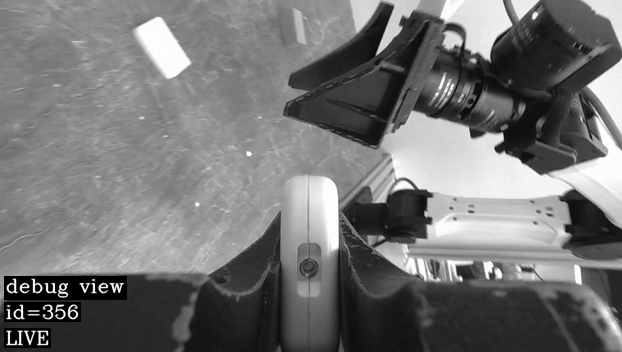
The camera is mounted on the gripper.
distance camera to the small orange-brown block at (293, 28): 465mm
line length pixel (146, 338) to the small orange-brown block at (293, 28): 494mm
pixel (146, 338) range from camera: 31mm
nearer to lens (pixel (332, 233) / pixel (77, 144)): pixel (332, 233)
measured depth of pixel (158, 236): 282mm
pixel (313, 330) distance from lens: 82mm
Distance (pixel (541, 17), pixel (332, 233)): 241mm
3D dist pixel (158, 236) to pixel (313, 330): 245mm
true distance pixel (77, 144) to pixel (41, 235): 68mm
